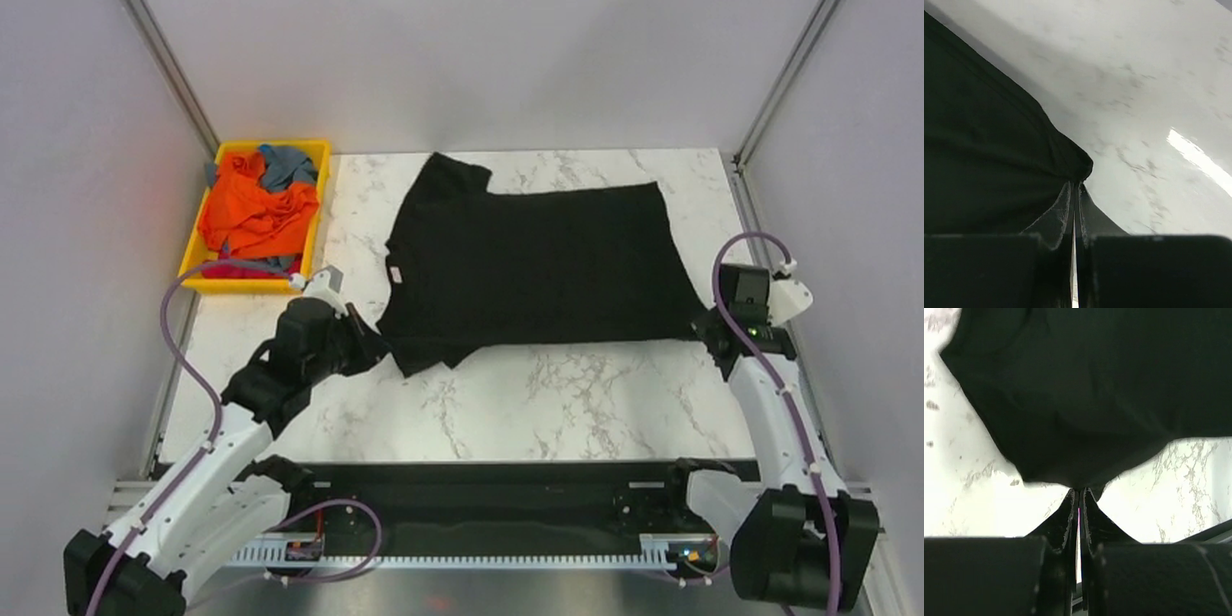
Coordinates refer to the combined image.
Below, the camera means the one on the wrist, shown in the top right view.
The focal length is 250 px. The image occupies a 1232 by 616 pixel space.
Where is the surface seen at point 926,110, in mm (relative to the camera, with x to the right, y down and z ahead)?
(-172, -50, 282)

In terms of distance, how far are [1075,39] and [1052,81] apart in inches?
1.88

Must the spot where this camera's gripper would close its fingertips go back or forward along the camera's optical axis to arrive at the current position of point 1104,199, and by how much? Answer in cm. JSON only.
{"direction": "forward", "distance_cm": 11.6}

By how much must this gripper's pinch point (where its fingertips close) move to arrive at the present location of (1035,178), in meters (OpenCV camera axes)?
(-0.040, 0.002, 0.097)

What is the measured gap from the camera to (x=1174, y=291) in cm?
2.9

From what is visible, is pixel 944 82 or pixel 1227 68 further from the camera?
pixel 944 82

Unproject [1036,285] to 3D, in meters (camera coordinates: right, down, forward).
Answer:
(-0.006, 0.020, 0.038)

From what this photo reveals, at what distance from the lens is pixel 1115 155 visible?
25.6 centimetres

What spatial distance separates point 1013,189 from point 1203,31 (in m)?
0.23

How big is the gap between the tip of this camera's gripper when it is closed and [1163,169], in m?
0.13

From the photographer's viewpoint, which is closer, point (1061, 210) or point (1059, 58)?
point (1061, 210)

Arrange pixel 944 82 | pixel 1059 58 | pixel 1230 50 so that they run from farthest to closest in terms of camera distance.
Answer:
pixel 944 82 > pixel 1059 58 > pixel 1230 50

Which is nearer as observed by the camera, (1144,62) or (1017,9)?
(1144,62)

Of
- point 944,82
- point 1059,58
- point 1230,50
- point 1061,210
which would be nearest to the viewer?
point 1061,210

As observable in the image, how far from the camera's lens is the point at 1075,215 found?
3.85 inches

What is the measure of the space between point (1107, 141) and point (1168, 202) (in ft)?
0.28

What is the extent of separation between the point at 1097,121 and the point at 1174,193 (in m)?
0.10

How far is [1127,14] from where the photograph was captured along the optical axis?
23.8cm

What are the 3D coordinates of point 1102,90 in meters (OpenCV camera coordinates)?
(0.025, -0.064, 0.252)

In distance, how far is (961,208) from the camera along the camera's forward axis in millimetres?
252

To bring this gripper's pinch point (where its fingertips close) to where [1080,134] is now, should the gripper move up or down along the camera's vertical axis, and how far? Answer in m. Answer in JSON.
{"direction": "up", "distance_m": 0.041}

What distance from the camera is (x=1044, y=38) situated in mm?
263

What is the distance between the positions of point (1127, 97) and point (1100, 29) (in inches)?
2.84

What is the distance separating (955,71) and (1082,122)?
157mm

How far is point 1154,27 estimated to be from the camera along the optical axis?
0.762 feet

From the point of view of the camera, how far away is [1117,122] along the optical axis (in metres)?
0.25

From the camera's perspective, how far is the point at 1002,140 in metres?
0.25
